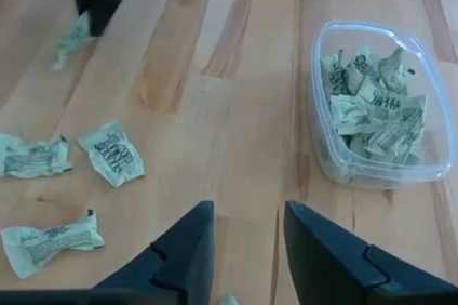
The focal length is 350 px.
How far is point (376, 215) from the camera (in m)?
0.254
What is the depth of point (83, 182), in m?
0.245
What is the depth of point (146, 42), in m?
0.324
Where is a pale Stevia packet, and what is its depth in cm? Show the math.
Pixel: (113, 156)
Edges: (93, 167), (131, 144)
Apparent size = sqrt((131 - 93)^2 + (167 - 144)^2) = 44 px
Physical size: about 3.1 cm
Depth = focal length * physical size / apparent size = 350 * 3.1 / 44 = 24.7 cm
